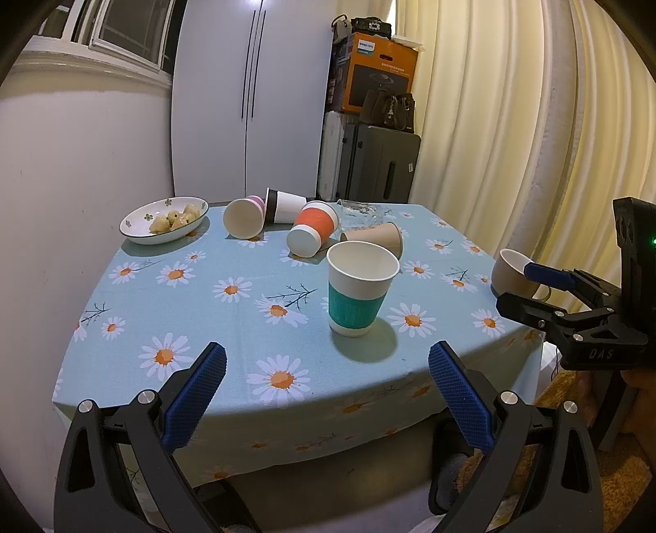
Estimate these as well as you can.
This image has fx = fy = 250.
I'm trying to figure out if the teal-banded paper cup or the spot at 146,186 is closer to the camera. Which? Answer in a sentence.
Comparing the teal-banded paper cup with the spot at 146,186, the nearer to the camera is the teal-banded paper cup.
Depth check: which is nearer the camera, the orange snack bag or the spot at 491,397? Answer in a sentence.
I can't answer that: there isn't an orange snack bag in the photo.
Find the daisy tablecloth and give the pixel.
184,311
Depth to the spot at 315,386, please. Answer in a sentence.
The spot at 315,386 has a depth from the camera of 22.8 centimeters.
